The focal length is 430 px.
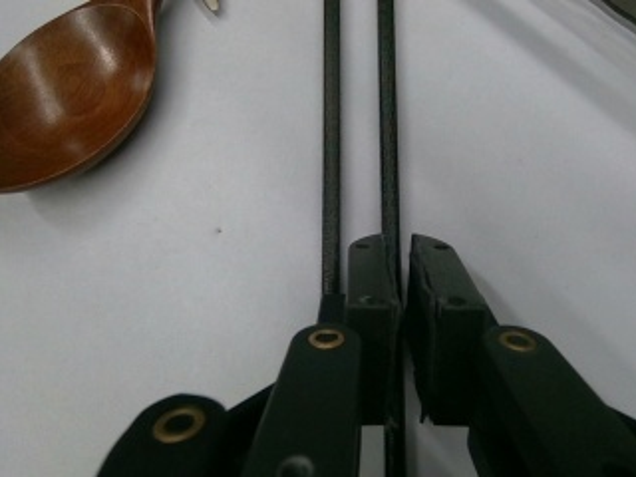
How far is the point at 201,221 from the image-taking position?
11.7 centimetres

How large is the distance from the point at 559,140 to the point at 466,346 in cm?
8.2

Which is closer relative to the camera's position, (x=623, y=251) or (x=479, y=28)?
(x=623, y=251)

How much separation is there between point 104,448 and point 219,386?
2.8 centimetres

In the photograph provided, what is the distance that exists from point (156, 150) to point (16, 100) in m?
0.037

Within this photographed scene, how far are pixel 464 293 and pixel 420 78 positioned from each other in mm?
80

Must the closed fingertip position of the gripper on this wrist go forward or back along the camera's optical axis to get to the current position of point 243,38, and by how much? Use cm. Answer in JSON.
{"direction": "forward", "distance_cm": 2.5}

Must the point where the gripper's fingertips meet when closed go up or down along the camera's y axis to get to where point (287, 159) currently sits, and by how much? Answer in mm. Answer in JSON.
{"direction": "up", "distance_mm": 28}

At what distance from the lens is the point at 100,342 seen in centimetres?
10.9

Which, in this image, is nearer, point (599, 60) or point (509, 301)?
point (509, 301)

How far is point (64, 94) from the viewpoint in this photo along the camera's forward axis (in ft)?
0.407

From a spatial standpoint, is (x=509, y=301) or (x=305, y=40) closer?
(x=509, y=301)

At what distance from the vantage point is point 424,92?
126 millimetres

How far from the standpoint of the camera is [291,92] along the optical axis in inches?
5.06

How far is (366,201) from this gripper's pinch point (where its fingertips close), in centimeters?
1.8

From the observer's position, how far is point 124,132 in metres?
0.119

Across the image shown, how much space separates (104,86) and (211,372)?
0.084m

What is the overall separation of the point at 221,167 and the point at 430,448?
0.087m

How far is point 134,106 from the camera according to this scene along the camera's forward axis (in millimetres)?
121

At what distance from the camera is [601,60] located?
0.128 meters

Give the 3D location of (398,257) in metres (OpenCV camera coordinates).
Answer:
(0.019, 0.004, 0.100)

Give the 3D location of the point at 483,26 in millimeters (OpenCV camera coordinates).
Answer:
(53, -67, 132)

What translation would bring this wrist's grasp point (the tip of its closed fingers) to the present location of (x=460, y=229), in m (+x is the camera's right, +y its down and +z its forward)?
(0.020, -0.009, 0.001)

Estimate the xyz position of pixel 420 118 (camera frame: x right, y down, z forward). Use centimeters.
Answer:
(3.0, -3.5, 12.3)

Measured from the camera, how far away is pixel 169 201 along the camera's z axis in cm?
12.0
